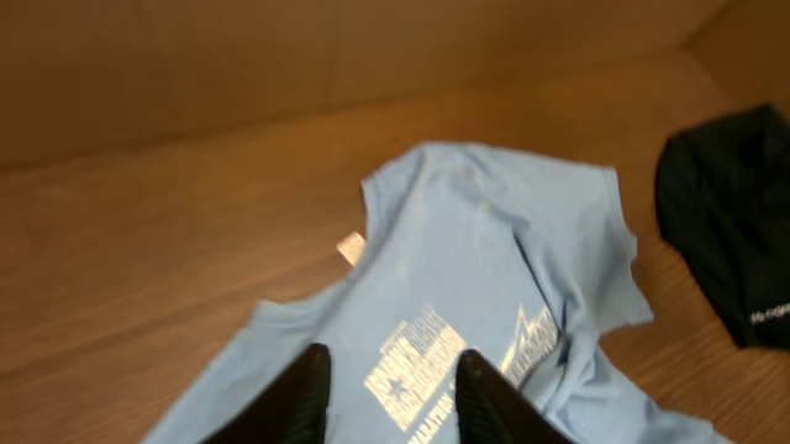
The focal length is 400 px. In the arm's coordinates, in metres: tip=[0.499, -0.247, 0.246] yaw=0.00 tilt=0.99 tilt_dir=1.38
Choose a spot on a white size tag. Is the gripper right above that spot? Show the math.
White size tag: at (352, 244)
Where the gripper would land: (308, 418)
Gap right in the picture ~ 0.024 m
Gap up in the picture ~ 0.147 m
Picture right, in the arm's axes = (cos(yaw), sin(yaw)) = (cos(0.00), sin(0.00)) = (1.000, 0.000)
Picture up, in the arm's axes = (-sin(yaw), cos(yaw)) = (0.000, 1.000)
Move = gap right * picture right + gap up * picture up = 0.024 * (1.000, 0.000) + 0.147 * (0.000, 1.000) = (0.024, 0.147) m
Goal = tip + move = (0.499, -0.247) + (0.024, 0.147) = (0.523, -0.100) m
Distance to move = sqrt(0.024**2 + 0.147**2) = 0.149 m
Lined up (within 0.02 m)? 0.149 >= 0.02, so no
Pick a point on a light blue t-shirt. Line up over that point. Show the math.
Light blue t-shirt: at (491, 271)
Where the gripper would land: (308, 418)
Gap right in the picture ~ 0.166 m
Gap up in the picture ~ 0.136 m
Picture right, in the arm's axes = (cos(yaw), sin(yaw)) = (cos(0.00), sin(0.00)) = (1.000, 0.000)
Picture up, in the arm's axes = (-sin(yaw), cos(yaw)) = (0.000, 1.000)
Move = gap right * picture right + gap up * picture up = 0.166 * (1.000, 0.000) + 0.136 * (0.000, 1.000) = (0.166, 0.136) m
Goal = tip + move = (0.499, -0.247) + (0.166, 0.136) = (0.665, -0.111) m
Distance to move = sqrt(0.166**2 + 0.136**2) = 0.215 m
Lined up before moving (within 0.02 m)? 0.215 >= 0.02, so no
